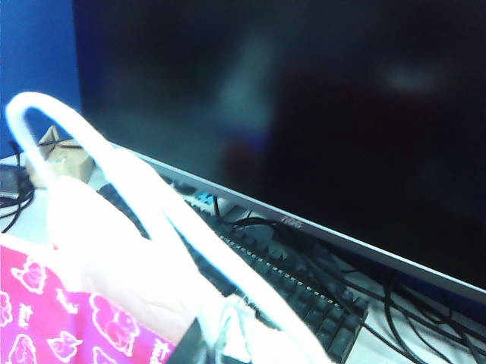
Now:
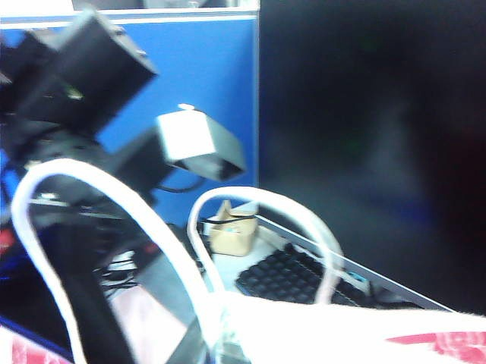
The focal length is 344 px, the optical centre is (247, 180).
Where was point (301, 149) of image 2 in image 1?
[132, 40]
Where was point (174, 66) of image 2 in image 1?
out of view
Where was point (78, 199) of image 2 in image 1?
out of view
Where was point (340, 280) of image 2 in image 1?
[189, 204]
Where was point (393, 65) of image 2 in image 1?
out of view
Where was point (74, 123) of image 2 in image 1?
out of view
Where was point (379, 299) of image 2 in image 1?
[225, 217]
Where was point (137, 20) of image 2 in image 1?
out of view
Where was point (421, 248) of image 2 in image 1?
[260, 151]
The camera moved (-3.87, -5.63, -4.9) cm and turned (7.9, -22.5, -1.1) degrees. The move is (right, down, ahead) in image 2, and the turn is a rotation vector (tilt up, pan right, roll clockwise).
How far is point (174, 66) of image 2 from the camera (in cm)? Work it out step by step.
Same point in image 1: out of view, so can't triangulate
Depth ≈ 66.6 cm
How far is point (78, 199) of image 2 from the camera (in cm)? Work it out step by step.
Same point in image 1: out of view, so can't triangulate
Depth ≈ 18.9 cm
